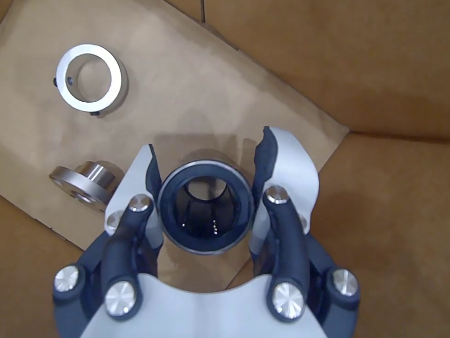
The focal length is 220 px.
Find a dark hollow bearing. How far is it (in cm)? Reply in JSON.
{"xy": [207, 224], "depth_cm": 11.9}
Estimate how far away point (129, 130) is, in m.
0.174
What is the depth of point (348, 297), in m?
0.061
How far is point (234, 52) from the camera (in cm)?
16.7
